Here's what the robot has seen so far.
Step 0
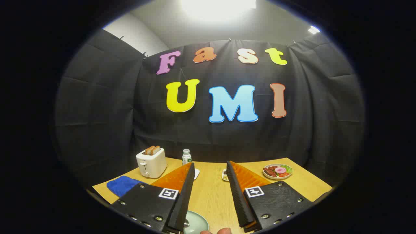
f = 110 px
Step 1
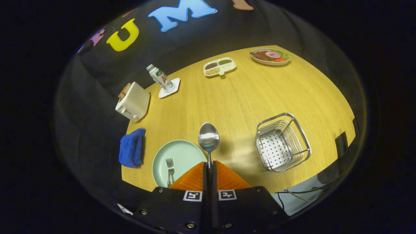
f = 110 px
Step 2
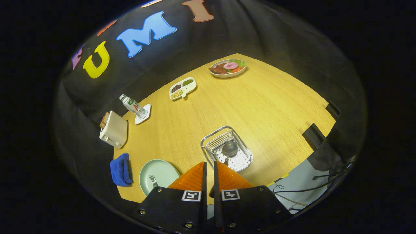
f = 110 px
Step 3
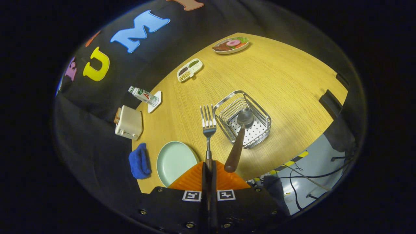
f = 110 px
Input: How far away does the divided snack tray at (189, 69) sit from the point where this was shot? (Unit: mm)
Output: 547
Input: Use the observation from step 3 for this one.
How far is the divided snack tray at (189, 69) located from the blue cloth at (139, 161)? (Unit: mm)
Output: 624
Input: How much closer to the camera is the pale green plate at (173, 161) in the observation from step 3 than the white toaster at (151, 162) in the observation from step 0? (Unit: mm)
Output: 167
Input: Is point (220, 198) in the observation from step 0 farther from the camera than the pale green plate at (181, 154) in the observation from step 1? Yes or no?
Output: Yes.
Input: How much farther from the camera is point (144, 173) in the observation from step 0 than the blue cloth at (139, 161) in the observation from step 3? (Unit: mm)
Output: 113
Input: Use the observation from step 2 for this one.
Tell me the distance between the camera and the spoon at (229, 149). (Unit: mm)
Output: 265
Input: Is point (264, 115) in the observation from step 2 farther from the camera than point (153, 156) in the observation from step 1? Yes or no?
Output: No.
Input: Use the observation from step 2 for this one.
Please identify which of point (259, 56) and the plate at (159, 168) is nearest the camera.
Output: plate at (159, 168)
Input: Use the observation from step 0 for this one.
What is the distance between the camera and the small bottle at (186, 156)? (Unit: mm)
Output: 620
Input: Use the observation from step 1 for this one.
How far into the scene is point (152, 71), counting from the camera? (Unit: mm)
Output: 441
